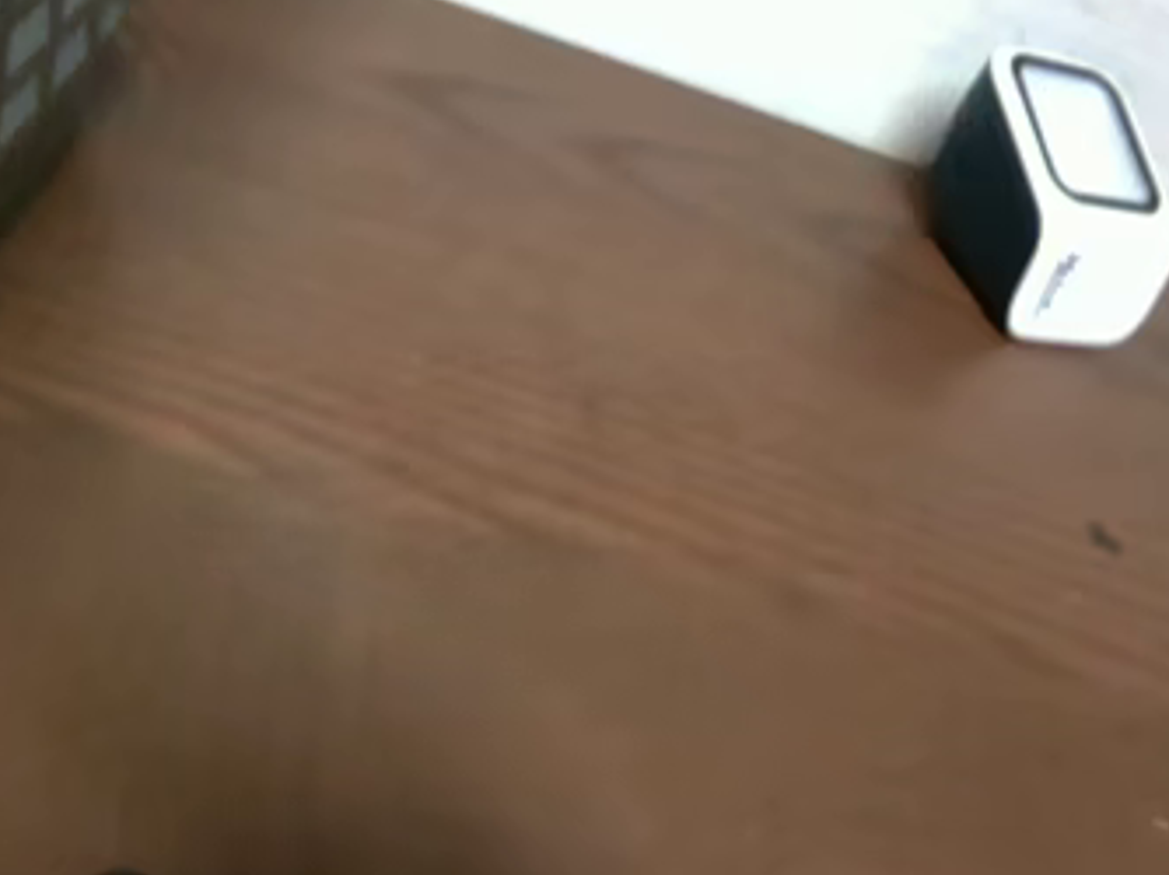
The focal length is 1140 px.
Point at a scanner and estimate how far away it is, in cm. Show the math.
Location: (1055, 197)
Endpoints: (971, 87), (1139, 328)
Size in the image = sqrt((1139 - 971)^2 + (328 - 87)^2) = 294 px
True size: about 13.9 cm
Depth = focal length * true size / size in the image = 1140 * 13.9 / 294 = 53.9 cm
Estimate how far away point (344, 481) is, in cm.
33.3
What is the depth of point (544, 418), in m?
0.382
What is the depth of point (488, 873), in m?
0.269
